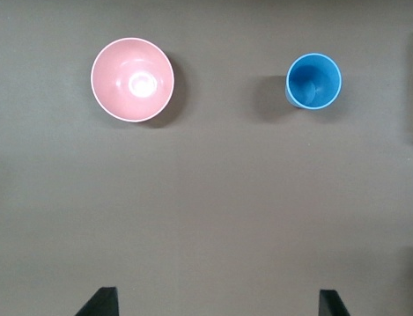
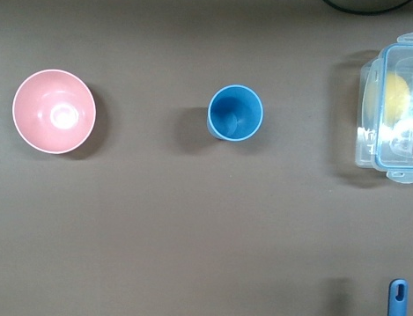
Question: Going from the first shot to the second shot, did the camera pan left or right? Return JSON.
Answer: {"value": "right"}

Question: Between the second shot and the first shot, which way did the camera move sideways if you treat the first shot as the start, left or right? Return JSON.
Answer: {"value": "right"}

